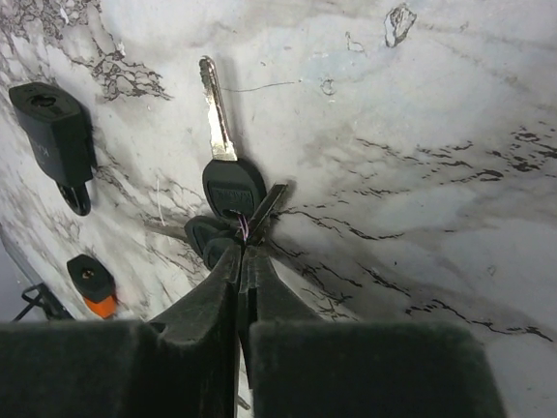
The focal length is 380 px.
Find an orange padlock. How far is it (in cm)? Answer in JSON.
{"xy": [92, 285], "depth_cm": 30.8}
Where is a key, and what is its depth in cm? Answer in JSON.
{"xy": [232, 189], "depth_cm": 14.5}
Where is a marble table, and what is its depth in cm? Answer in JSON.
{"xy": [416, 97], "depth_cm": 9.1}
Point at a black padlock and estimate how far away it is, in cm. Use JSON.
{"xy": [53, 135], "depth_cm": 21.1}
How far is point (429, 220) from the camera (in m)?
0.101
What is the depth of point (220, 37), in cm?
12.7
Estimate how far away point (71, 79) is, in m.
0.223
